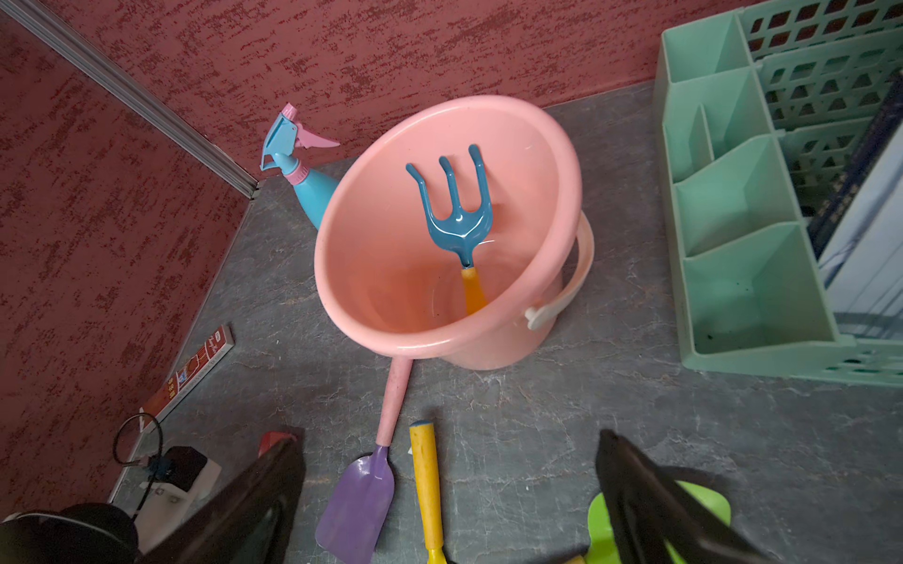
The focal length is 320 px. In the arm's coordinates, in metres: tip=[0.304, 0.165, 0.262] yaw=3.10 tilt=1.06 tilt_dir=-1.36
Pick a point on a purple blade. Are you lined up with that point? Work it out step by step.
Purple blade: at (349, 527)
Where the gripper would land if it went straight down: (556, 472)
Error right in the picture ~ -0.213 m
Error up in the picture ~ -0.046 m
Picture right, in the arm's axes = (cos(yaw), sin(yaw)) = (cos(3.10), sin(3.10)) = (-0.999, 0.042)
Picture up, in the arm's axes = (-sin(yaw), cos(yaw)) = (-0.042, -0.999)
Move = error right * picture right + error up * picture up = -0.213 * (-0.999, 0.042) + (-0.046) * (-0.042, -0.999) = (0.215, 0.037) m
Goal = tip + move = (0.304, 0.165) + (0.215, 0.037) = (0.519, 0.202) m
Length of the move = sqrt(0.215**2 + 0.037**2) = 0.218 m
Lined up (within 0.02 m)? 0.218 >= 0.02, so no
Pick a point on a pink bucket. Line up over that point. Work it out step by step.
Pink bucket: at (390, 288)
Where the gripper would land if it went straight down: (556, 472)
Error right in the picture ~ -0.128 m
Error up in the picture ~ 0.154 m
Picture right, in the arm's axes = (cos(yaw), sin(yaw)) = (cos(3.10), sin(3.10)) = (-0.999, 0.042)
Picture up, in the arm's axes = (-sin(yaw), cos(yaw)) = (-0.042, -0.999)
Move = error right * picture right + error up * picture up = -0.128 * (-0.999, 0.042) + 0.154 * (-0.042, -0.999) = (0.121, -0.159) m
Goal = tip + move = (0.304, 0.165) + (0.121, -0.159) = (0.425, 0.006) m
Length of the move = sqrt(0.121**2 + (-0.159)**2) = 0.200 m
Lined up to begin with (within 0.02 m)? 0.200 >= 0.02, so no
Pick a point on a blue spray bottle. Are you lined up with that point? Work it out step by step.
Blue spray bottle: at (315, 186)
Where the gripper would land if it went straight down: (556, 472)
Error right in the picture ~ -0.246 m
Error up in the picture ~ 0.313 m
Picture right, in the arm's axes = (cos(yaw), sin(yaw)) = (cos(3.10), sin(3.10)) = (-0.999, 0.042)
Picture up, in the arm's axes = (-sin(yaw), cos(yaw)) = (-0.042, -0.999)
Move = error right * picture right + error up * picture up = -0.246 * (-0.999, 0.042) + 0.313 * (-0.042, -0.999) = (0.233, -0.323) m
Goal = tip + move = (0.304, 0.165) + (0.233, -0.323) = (0.537, -0.158) m
Length of the move = sqrt(0.233**2 + (-0.323)**2) = 0.398 m
Lined up (within 0.02 m)? 0.398 >= 0.02, so no
